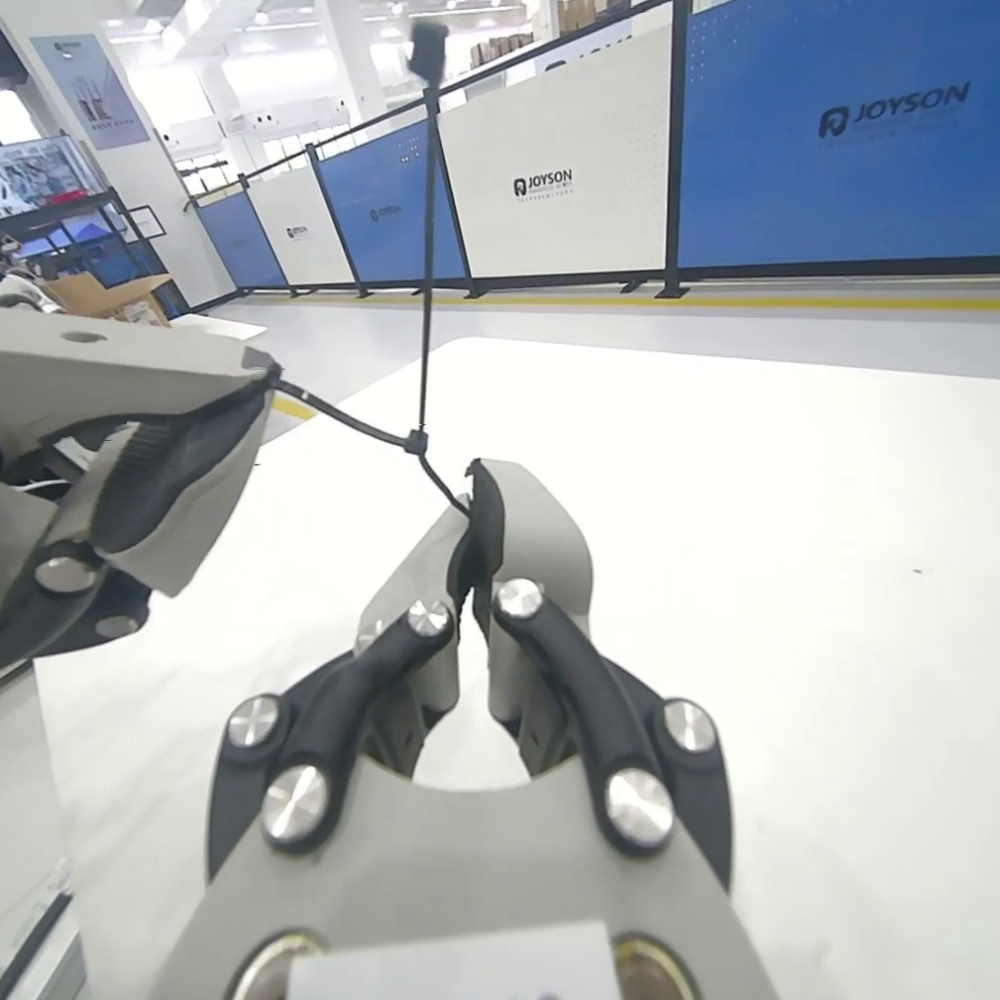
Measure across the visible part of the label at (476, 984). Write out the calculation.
Real size ≈ 3.2 cm
Edge pixels: (288, 984), (616, 984)
Size in the image = 616 - 288 = 328 px
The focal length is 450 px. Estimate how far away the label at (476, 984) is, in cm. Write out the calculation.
Distance = focal length * real size / size in the image = 450 * 3.2 / 328 = 4.4 cm
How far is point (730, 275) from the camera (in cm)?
207.7
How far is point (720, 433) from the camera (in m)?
0.350
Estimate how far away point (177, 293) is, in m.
3.944
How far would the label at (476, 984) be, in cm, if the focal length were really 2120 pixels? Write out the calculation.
Distance = focal length * real size / size in the image = 2120 * 3.2 / 328 = 20.7 cm
